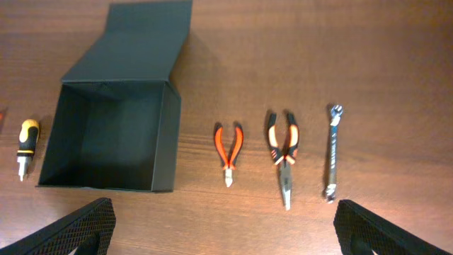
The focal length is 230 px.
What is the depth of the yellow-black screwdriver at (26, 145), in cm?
44.9
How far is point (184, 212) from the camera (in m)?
0.403
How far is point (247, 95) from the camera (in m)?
0.446
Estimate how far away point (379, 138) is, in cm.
39.7
